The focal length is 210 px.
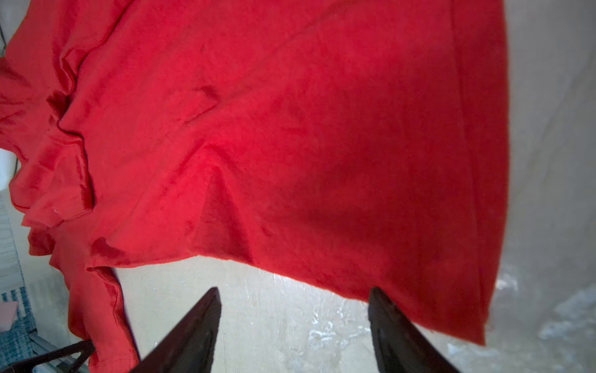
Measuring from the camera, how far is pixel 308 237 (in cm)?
12.7

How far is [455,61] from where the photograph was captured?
86 mm

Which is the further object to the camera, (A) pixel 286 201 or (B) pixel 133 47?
(B) pixel 133 47

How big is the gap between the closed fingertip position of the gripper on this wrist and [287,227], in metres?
0.04

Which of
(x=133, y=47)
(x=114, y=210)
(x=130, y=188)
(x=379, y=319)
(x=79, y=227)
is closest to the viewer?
(x=379, y=319)

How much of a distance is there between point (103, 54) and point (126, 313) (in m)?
0.27

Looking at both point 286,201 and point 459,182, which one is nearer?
point 459,182

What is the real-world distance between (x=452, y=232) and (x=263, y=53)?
0.13 m

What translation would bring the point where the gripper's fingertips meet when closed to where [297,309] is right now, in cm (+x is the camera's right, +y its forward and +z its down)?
(0.3, 4.4, 2.7)

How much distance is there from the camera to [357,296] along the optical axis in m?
0.12

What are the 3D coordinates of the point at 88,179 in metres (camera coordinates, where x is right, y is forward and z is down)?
(-0.240, 0.243, -0.005)

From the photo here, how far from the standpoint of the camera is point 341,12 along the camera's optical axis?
100 mm

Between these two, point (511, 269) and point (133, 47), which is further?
point (133, 47)

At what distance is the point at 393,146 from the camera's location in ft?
0.33

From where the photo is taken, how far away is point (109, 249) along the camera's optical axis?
0.23 m

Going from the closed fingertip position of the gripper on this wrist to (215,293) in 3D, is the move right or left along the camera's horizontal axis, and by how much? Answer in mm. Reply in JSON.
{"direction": "left", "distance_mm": 32}

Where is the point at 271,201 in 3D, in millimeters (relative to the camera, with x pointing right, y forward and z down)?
(-15, 134, 10)

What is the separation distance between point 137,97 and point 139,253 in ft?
0.47

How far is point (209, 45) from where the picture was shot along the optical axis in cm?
13.8

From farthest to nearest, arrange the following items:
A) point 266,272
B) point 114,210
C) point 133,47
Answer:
point 114,210, point 133,47, point 266,272

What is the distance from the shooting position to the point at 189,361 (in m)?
0.07

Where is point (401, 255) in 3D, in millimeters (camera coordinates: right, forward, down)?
(54, 105, 33)

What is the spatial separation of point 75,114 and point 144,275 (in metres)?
0.17

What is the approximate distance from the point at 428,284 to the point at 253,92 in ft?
0.44

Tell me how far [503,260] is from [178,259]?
8.60 inches

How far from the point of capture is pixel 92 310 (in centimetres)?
28.6

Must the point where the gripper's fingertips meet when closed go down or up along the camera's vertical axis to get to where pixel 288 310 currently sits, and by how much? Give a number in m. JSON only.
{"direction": "down", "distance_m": 0.030}
